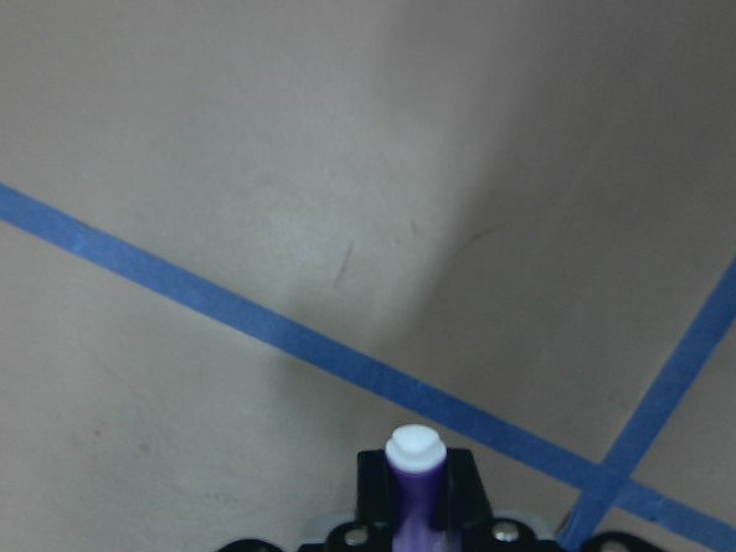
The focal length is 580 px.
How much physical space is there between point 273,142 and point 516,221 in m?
0.07

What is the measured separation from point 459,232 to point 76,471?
0.469 ft

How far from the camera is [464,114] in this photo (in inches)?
5.93

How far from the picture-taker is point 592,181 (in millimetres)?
153

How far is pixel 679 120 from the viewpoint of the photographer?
148 millimetres

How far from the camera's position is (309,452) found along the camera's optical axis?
17.8cm

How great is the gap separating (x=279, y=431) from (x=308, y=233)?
6.3 centimetres

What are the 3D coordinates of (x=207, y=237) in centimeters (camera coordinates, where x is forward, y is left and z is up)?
(16.3, 4.5, 1.1)

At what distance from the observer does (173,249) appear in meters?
0.16

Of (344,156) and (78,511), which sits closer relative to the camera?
(344,156)

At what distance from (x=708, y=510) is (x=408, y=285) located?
11.7cm

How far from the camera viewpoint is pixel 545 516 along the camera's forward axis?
17.9cm

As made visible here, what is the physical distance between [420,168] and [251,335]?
2.70 inches

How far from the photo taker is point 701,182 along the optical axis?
152 mm

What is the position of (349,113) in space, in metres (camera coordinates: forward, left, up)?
(0.152, 0.005, 0.043)

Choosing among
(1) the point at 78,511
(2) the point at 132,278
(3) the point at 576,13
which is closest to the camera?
(3) the point at 576,13

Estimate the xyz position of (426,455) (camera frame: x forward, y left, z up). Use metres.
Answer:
(0.143, -0.015, -0.045)

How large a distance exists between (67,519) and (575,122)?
198 mm

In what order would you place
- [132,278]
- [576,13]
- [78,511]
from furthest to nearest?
[78,511] > [132,278] > [576,13]

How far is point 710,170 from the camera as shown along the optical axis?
0.15 meters

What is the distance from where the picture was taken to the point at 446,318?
0.17 metres

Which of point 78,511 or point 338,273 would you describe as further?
point 78,511
